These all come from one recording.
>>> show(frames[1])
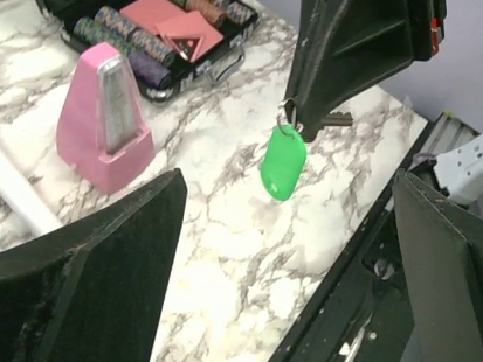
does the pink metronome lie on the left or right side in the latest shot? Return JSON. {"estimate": "left"}
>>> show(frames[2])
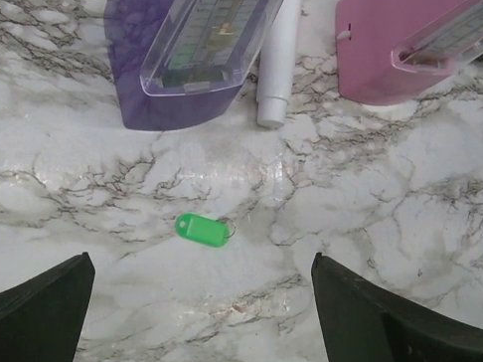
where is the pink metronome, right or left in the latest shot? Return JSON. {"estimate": "right"}
